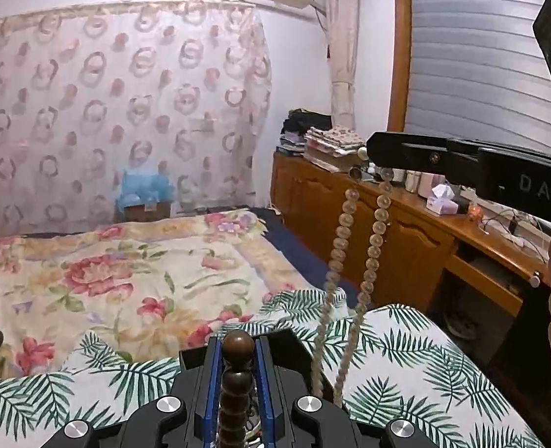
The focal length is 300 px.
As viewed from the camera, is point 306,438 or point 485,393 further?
point 485,393

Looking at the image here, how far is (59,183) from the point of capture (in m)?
1.584

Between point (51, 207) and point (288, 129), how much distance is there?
1777 mm

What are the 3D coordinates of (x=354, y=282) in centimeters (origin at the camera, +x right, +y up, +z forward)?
(46.6, -32.7, 169.5)

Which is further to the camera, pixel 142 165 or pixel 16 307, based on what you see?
pixel 142 165

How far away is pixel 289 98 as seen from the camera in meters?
2.221

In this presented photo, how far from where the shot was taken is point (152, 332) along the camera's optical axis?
27.69 inches

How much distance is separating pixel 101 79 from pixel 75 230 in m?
1.036

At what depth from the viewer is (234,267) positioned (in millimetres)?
1098

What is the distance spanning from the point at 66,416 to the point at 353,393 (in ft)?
1.082

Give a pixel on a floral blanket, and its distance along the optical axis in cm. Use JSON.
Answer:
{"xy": [122, 276], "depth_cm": 94.8}

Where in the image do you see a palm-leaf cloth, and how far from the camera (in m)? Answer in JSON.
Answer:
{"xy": [411, 379], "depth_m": 0.336}

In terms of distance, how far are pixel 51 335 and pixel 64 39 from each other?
1776 mm

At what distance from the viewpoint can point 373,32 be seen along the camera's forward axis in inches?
70.69

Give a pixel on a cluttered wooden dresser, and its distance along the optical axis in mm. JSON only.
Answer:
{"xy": [411, 236], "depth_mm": 1347}

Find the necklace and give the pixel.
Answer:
(377,231)

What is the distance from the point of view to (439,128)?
160.6 centimetres

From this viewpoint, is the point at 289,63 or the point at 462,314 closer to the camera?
the point at 462,314

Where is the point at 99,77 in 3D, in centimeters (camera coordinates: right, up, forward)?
(-105.1, 97.3, 151.2)

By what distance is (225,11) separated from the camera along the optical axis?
1.727m

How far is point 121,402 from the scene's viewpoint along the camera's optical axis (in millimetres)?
249
